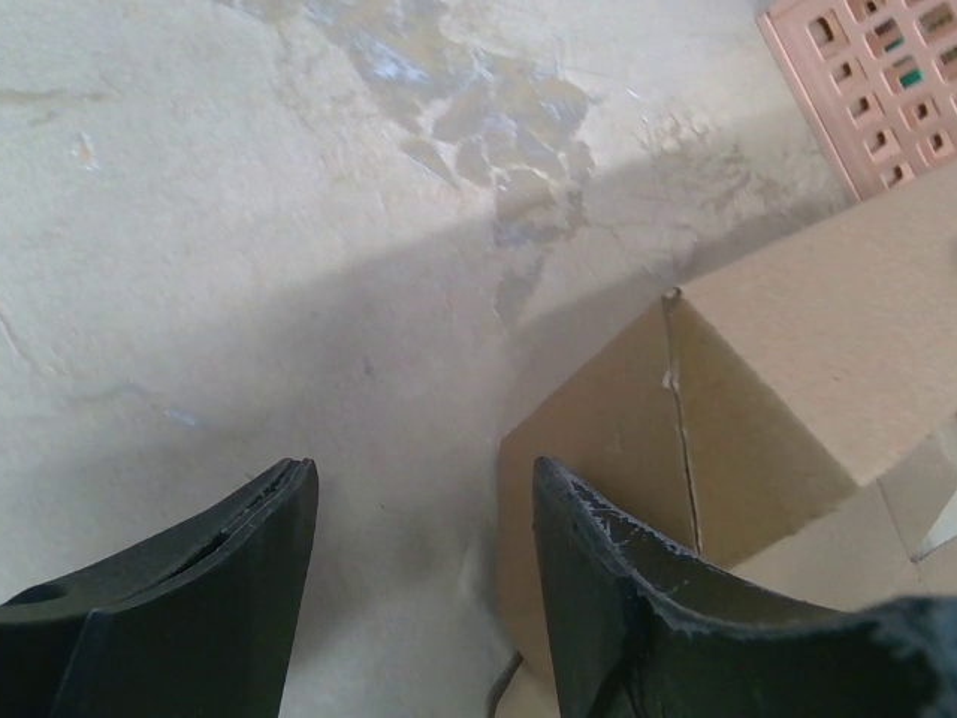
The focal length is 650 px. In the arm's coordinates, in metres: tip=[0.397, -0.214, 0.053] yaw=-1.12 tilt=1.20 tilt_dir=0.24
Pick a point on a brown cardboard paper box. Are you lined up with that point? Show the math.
Brown cardboard paper box: at (769, 392)
Where the gripper would land if it went straight down: (360, 491)
Error right in the picture ≈ 0.040 m
Error up in the picture ≈ 0.009 m
Picture right, in the arm's axes = (cos(yaw), sin(yaw)) = (cos(-1.12), sin(-1.12)) = (0.436, -0.900)
Picture up, in the arm's axes = (-sin(yaw), cos(yaw)) = (0.900, 0.436)
Move = error right · picture right + error up · picture up = 0.040 · (0.436, -0.900) + 0.009 · (0.900, 0.436) = (0.026, -0.032) m
Target = tip + move = (0.397, -0.214) + (0.026, -0.032) = (0.423, -0.246) m
Distance to move = √(0.026² + (-0.032)²) = 0.041 m
Lined up (within 0.02 m)? 0.041 ≥ 0.02, so no
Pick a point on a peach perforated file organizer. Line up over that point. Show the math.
Peach perforated file organizer: at (923, 75)
Where the gripper would land if it went straight down: (360, 491)
Error right in the picture ≈ 0.263 m
Error up in the picture ≈ 0.213 m
Picture right, in the arm's axes = (cos(yaw), sin(yaw)) = (cos(-1.12), sin(-1.12)) = (0.436, -0.900)
Picture up, in the arm's axes = (-sin(yaw), cos(yaw)) = (0.900, 0.436)
Move = error right · picture right + error up · picture up = 0.263 · (0.436, -0.900) + 0.213 · (0.900, 0.436) = (0.306, -0.144) m
Target = tip + move = (0.397, -0.214) + (0.306, -0.144) = (0.703, -0.358) m
Distance to move = √(0.306² + (-0.144)²) = 0.338 m
Lined up to begin with (within 0.02 m)? 0.338 ≥ 0.02, so no
